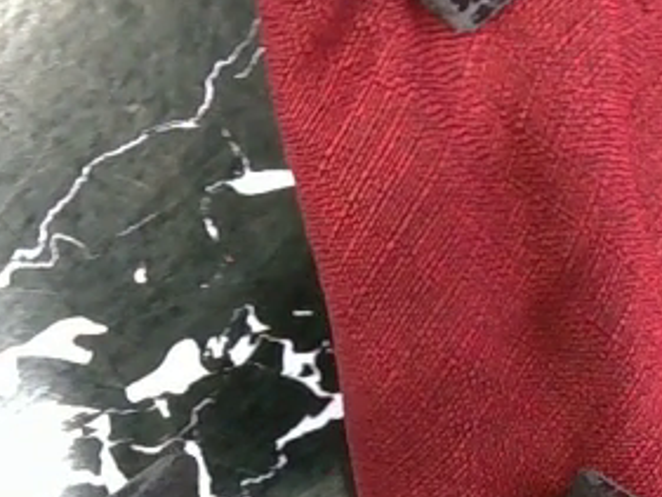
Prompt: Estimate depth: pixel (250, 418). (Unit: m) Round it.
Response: Approx. 0.16 meters.

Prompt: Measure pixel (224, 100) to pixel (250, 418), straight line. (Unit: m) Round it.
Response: Approx. 0.05 meters.

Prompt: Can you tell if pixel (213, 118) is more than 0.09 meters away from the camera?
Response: Yes.

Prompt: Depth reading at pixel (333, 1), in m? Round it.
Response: Approx. 0.15 meters.

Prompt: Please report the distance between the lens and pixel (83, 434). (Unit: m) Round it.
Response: Approx. 0.16 meters.

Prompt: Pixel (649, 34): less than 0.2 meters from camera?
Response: Yes.

